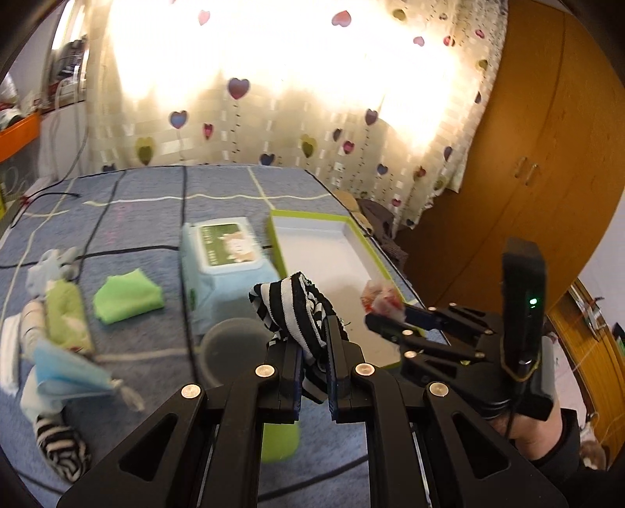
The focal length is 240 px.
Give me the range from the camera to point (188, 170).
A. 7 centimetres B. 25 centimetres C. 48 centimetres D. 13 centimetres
C. 48 centimetres
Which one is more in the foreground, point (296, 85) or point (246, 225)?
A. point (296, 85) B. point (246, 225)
B. point (246, 225)
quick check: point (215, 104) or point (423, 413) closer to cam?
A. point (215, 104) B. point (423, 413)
B. point (423, 413)
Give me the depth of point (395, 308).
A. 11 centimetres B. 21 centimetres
B. 21 centimetres
